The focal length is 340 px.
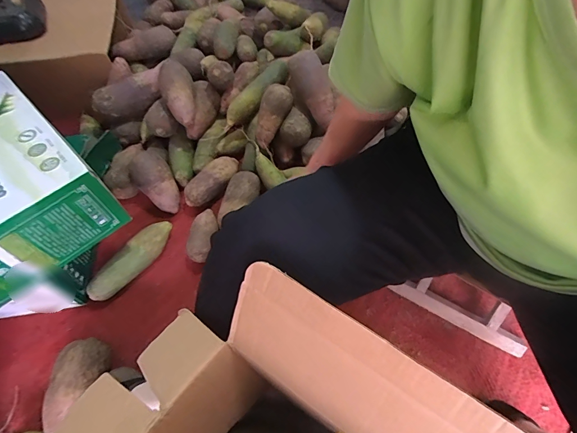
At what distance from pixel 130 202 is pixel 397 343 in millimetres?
677

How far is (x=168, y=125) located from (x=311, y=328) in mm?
755

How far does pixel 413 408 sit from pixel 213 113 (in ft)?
2.751

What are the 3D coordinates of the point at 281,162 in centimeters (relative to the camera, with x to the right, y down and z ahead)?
(-1.4, -13.1, 83.9)

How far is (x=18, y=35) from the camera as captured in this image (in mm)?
927

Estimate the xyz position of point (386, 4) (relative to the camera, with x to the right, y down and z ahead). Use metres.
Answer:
(0.072, -0.155, 0.242)

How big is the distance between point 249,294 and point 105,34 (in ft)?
3.960

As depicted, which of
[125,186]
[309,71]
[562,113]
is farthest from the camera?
[125,186]

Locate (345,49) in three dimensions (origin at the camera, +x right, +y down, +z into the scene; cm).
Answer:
(6.2, -17.8, 35.7)

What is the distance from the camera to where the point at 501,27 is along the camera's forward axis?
0.177 m

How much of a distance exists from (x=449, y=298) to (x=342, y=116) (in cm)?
42.2

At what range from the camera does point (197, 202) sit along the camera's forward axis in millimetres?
786

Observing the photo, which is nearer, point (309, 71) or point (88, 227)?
point (88, 227)

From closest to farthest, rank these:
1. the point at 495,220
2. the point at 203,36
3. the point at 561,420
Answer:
the point at 495,220 → the point at 561,420 → the point at 203,36

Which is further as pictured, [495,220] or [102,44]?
[102,44]

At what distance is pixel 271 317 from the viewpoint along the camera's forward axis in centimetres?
25.1

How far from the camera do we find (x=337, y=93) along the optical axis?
810mm

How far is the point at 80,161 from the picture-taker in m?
0.564

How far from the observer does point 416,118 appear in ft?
0.935

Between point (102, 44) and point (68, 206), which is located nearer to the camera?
point (68, 206)

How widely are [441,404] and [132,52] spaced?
1105 millimetres

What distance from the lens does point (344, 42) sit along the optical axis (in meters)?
0.357

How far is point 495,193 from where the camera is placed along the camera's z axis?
232mm
